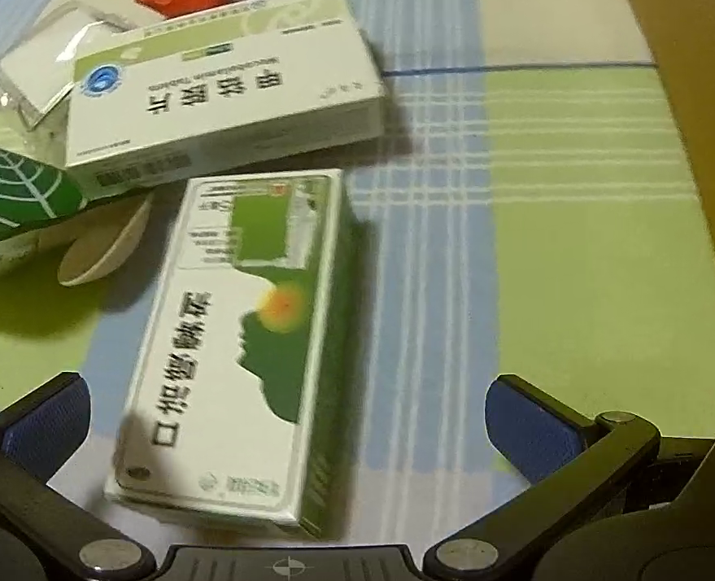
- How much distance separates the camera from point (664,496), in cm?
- Approximately 8.2cm
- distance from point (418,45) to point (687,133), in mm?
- Approximately 127mm
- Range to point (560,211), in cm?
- Approximately 20.9cm
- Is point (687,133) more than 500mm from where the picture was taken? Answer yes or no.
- No
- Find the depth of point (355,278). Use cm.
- Approximately 20.8cm
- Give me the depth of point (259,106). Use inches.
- Approximately 8.1in
